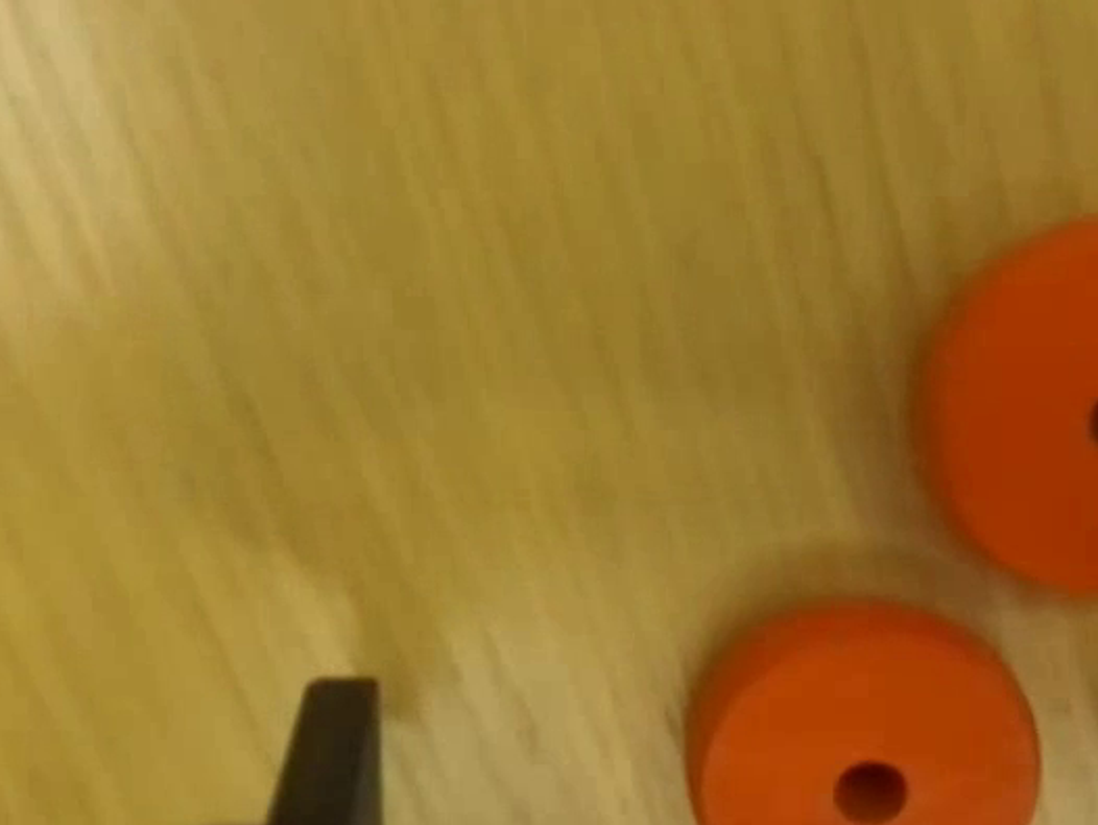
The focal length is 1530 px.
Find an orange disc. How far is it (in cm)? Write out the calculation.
Pixel: (858, 729)
Edges: (689, 764), (1038, 764)
Size in the image = 1038 − 689 = 349 px
Real size ≈ 3.6 cm
Depth = focal length × real size / size in the image = 1530 × 3.6 / 349 = 15.8 cm
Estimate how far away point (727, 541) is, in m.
0.163
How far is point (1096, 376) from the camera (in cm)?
14.6
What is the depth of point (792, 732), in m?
0.160
